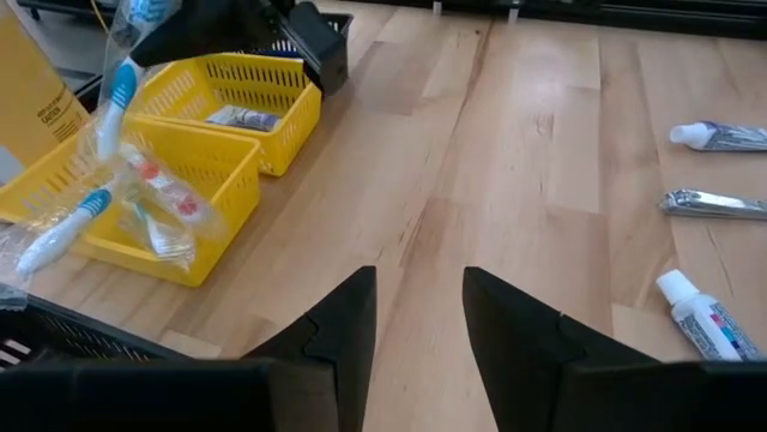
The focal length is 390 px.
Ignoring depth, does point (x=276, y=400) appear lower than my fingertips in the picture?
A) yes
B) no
A) yes
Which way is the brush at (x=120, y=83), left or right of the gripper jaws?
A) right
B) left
B) left
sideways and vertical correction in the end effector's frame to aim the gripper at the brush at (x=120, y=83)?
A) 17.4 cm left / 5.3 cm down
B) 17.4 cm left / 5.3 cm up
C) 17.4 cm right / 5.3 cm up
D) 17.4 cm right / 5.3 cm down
B) 17.4 cm left / 5.3 cm up
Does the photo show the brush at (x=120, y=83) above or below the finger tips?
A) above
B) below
A) above
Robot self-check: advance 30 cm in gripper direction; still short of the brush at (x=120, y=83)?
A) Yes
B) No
B) No
